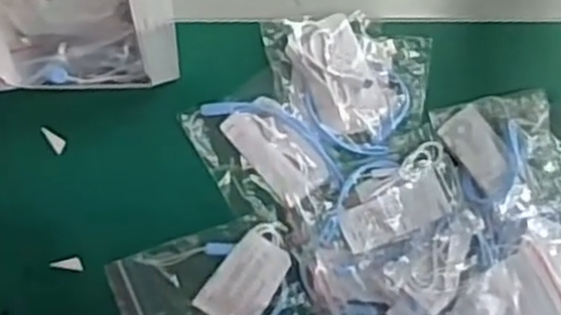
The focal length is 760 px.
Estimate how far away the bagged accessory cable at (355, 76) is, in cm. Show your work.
Endpoints: (263, 47), (429, 47)
Real size: about 12.1 cm
Size in the image = 429 - 263 = 166 px
Depth = focal length * real size / size in the image = 760 * 12.1 / 166 = 55.4 cm
